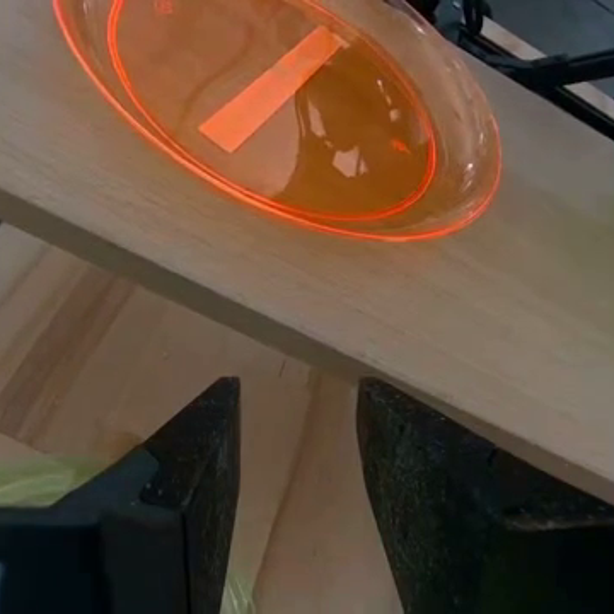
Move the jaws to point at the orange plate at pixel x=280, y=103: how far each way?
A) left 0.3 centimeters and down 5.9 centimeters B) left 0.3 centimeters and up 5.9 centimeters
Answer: B
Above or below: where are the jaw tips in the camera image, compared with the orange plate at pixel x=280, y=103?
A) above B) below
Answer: B
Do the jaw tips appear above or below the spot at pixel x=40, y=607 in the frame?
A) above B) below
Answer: A
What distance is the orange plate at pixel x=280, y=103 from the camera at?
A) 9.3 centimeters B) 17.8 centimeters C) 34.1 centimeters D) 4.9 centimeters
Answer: B
